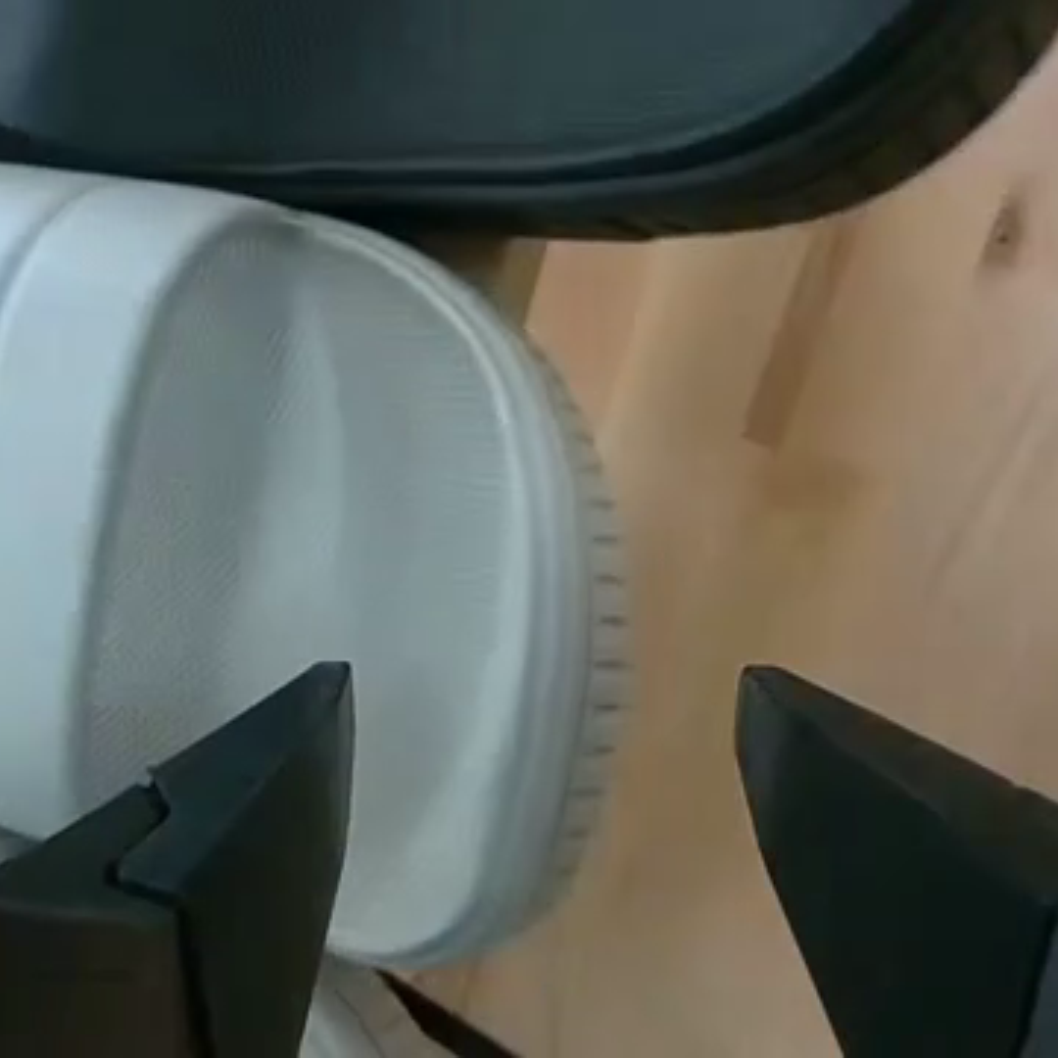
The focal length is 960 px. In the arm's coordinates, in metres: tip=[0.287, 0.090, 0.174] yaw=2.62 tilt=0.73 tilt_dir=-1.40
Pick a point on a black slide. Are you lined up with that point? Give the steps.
Black slide: pixel (586, 119)
Where the gripper would land if it went straight down: (579, 704)
Gap right in the picture ≈ 0.010 m
Gap up in the picture ≈ 0.068 m
Picture right, in the arm's axes = (cos(yaw), sin(yaw)) = (cos(2.62), sin(2.62)) = (-0.867, 0.498)
Picture up, in the arm's axes = (-sin(yaw), cos(yaw)) = (-0.498, -0.867)
Move = gap right × picture right + gap up × picture up = 0.010 × (-0.867, 0.498) + 0.068 × (-0.498, -0.867) = (-0.043, -0.054) m
New position = tip + move = (0.287, 0.090) + (-0.043, -0.054) = (0.244, 0.036) m
Length of the move = √((-0.043)² + (-0.054)²) = 0.069 m
Lined up (within 0.02 m)? 0.069 ≥ 0.02, so no
